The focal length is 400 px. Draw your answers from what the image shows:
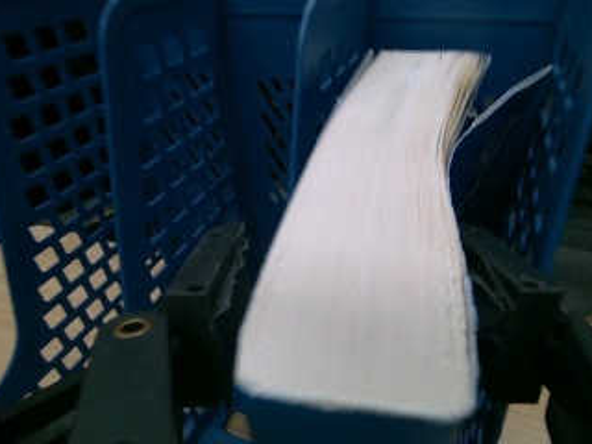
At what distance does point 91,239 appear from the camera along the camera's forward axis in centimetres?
26.9

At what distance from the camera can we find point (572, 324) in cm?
6.3

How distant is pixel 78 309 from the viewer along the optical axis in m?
0.27

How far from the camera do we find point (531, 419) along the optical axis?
11.34 inches

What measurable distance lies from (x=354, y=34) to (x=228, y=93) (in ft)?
0.30

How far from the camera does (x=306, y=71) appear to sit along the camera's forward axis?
0.428ft

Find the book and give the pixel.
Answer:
[370, 230]

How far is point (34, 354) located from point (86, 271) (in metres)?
0.06

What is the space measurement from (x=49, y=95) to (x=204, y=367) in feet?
0.70

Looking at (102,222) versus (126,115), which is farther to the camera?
(102,222)

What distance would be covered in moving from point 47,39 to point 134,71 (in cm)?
10.2

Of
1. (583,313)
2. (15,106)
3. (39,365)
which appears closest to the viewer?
(583,313)

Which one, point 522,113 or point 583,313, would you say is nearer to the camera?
point 583,313

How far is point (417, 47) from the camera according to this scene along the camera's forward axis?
0.617 feet

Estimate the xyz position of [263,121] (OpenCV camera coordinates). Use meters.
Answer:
(-0.019, -0.061, 0.246)

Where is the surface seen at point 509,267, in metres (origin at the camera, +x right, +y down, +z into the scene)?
(0.041, 0.009, 0.076)

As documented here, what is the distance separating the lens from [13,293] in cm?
22.7

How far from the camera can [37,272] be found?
0.780ft
